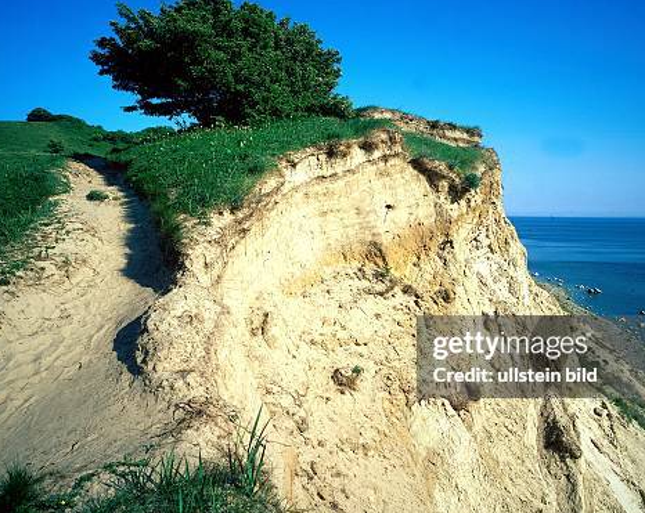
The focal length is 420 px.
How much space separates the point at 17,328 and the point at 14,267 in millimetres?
1606

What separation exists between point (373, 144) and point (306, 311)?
5.43 meters

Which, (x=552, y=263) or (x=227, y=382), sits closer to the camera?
(x=227, y=382)

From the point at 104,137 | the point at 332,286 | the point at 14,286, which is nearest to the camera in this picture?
the point at 14,286

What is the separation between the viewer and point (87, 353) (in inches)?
286

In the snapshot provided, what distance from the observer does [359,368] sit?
9.48m

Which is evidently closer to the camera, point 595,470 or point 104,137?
point 595,470

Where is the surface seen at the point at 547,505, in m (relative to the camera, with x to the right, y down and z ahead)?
(5.62, 6.20, 10.51)

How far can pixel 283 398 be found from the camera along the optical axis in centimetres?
784

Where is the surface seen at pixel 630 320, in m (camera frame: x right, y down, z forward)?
(24.59, 5.05, 32.88)

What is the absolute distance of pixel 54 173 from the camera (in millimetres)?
14508

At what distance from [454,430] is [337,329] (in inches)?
149

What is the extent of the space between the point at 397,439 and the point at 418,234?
6079 mm

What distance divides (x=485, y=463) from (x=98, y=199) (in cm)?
1281

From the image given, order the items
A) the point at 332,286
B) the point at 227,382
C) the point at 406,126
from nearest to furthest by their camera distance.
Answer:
the point at 227,382 < the point at 332,286 < the point at 406,126

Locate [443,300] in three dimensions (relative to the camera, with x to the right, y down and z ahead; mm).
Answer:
(3530, 1272, 12178)

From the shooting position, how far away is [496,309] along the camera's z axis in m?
14.6

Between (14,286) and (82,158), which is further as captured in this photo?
(82,158)

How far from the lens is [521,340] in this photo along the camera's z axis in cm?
1493

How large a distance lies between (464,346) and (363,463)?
548cm

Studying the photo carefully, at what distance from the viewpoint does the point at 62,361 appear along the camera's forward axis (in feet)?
23.6

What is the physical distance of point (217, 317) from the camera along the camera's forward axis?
7369 millimetres

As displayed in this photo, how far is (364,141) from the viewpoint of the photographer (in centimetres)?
1212
